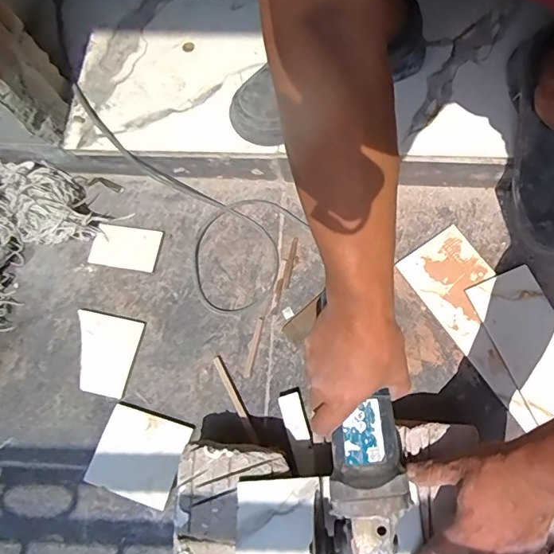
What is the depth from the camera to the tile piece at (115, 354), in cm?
59.0
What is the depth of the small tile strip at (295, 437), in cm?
54.9
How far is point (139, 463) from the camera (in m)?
0.549
